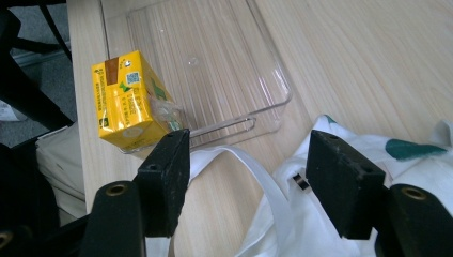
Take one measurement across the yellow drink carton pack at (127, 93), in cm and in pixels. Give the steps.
Actual size ~ 7.2 cm
Opposite edges: (116, 58), (145, 145)
Size in the image = sqrt((145 - 116)**2 + (145 - 58)**2) = 92 px
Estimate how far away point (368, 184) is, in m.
0.068
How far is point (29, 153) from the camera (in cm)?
37.7
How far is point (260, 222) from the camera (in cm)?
20.4
